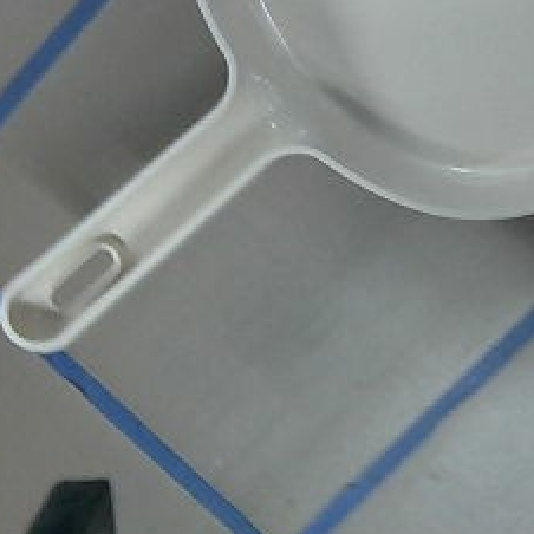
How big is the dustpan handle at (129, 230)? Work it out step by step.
True span ≈ 14.1 cm
Endpoints: (10, 338), (267, 108)
Span in pixels = √((267 - 10)² + (338 - 108)²) = 345 px
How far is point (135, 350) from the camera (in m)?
0.497
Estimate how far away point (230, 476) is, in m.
0.502
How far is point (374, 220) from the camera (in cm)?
48.0
